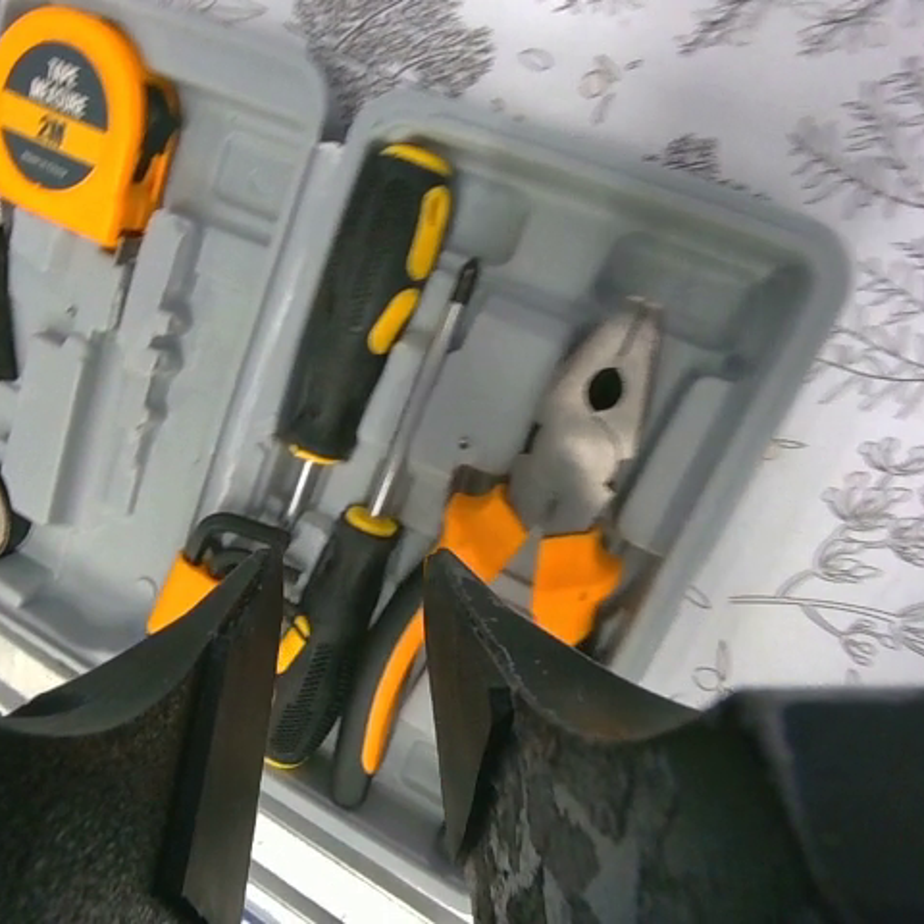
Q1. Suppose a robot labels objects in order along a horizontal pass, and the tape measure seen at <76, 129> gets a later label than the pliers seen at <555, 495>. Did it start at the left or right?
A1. right

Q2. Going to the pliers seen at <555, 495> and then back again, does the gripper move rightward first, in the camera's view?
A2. yes

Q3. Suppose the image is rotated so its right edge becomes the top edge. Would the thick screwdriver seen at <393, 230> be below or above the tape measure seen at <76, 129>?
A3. above

